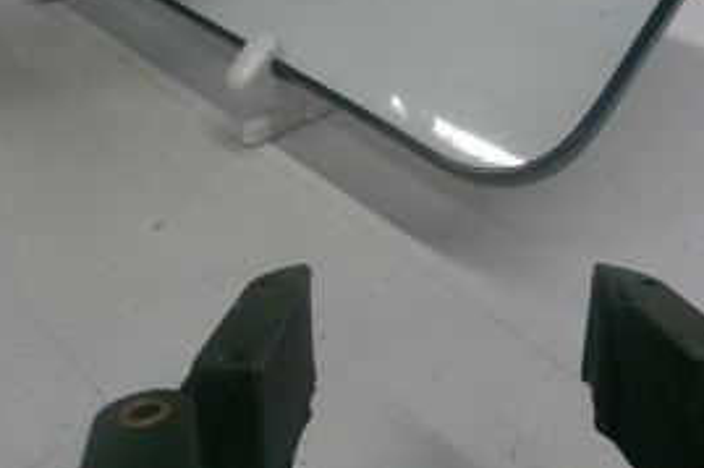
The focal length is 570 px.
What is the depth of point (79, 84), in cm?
24.1
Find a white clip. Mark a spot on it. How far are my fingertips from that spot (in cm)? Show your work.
Where the fingertips would meet: at (444, 309), depth ≈ 11.2 cm
White clip: at (294, 105), depth ≈ 22.1 cm
Ahead = object depth - fingertip depth = 22.1 - 11.2 = 10.9 cm
Right of the fingertips ≈ -5.0 cm
Down from the fingertips ≈ -7.3 cm
Distance = sqrt(ahead^2 + right^2 + down^2) = sqrt(10.9^2 + (-5.0)^2 + (-7.3)^2) = 14.0 cm
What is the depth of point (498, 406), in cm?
15.4
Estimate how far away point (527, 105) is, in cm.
16.3
